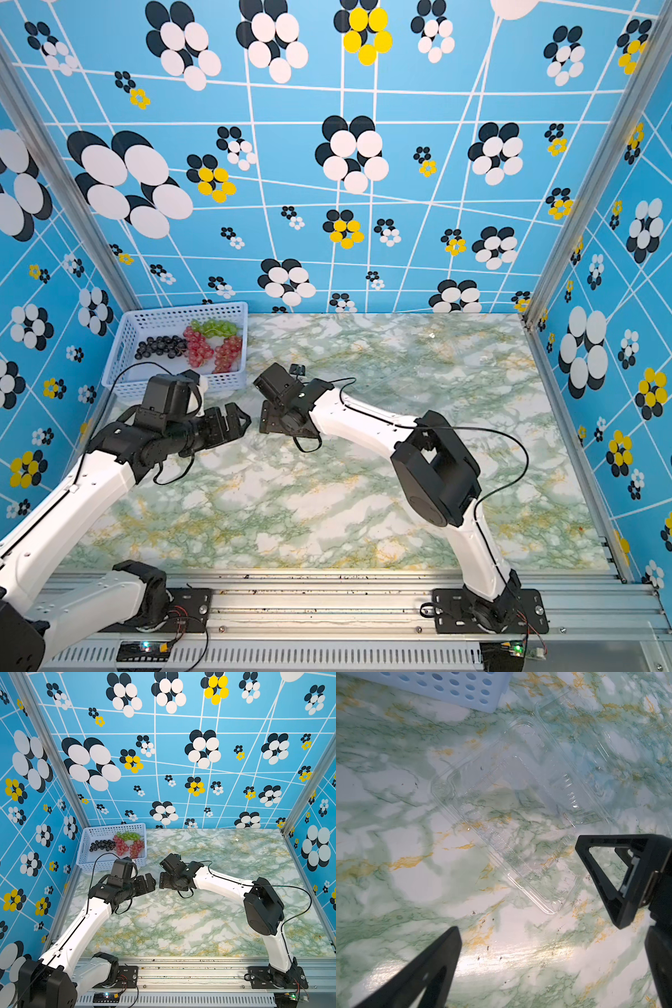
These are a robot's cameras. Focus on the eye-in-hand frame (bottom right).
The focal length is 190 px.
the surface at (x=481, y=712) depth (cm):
24
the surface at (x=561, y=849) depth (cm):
26
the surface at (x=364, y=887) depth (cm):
22
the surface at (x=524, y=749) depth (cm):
25
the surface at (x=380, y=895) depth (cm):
22
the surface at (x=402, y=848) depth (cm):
22
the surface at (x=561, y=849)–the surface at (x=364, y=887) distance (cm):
21
